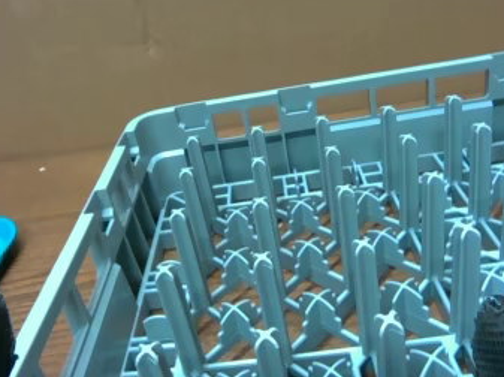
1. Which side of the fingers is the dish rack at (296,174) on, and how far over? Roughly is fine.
Something like 51 mm to the right.
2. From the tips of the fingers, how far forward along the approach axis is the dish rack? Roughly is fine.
I'd say 340 mm.
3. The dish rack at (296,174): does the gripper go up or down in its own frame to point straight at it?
The gripper should go down.
